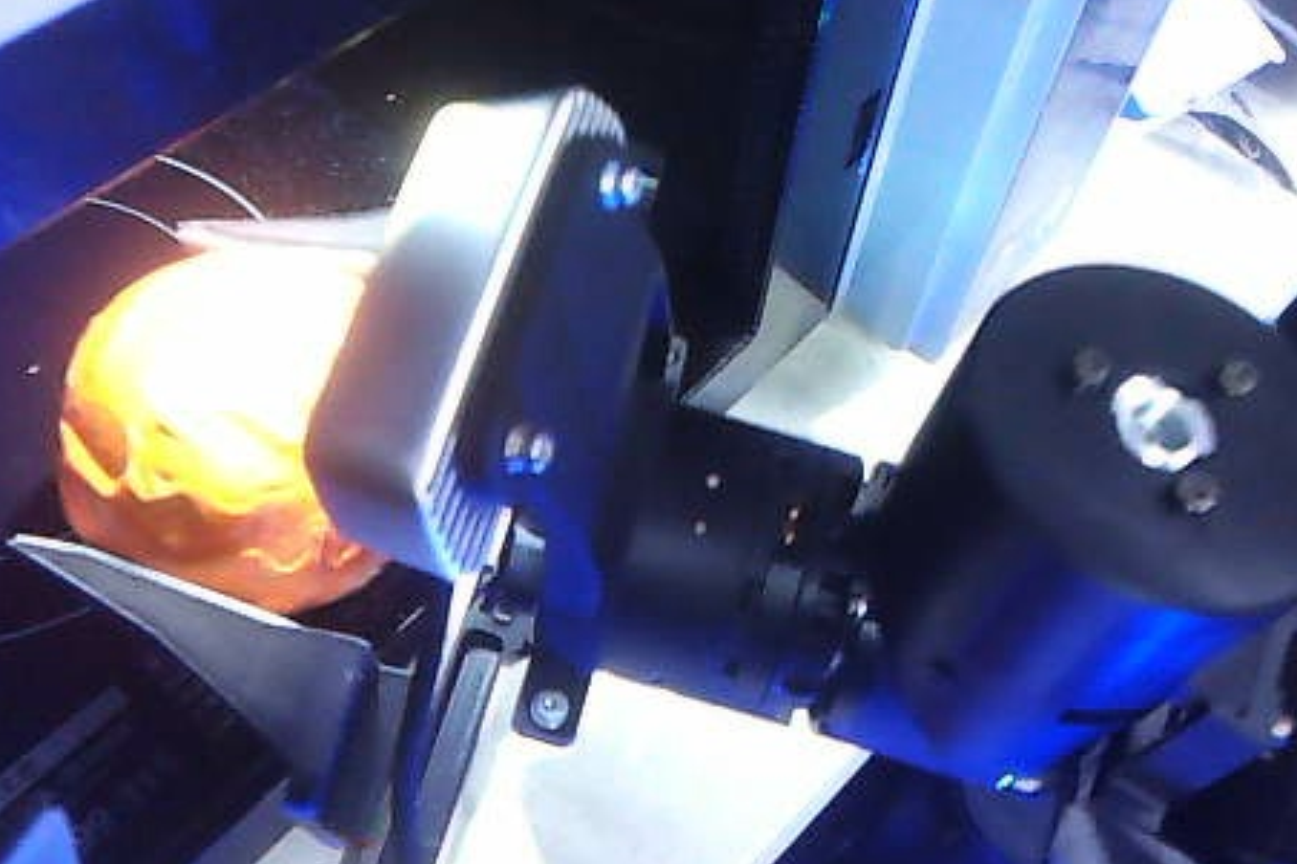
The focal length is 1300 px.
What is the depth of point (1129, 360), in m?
0.198
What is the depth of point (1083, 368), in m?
0.195
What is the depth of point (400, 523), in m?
0.167
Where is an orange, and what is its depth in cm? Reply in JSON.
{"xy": [176, 426], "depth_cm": 24.2}
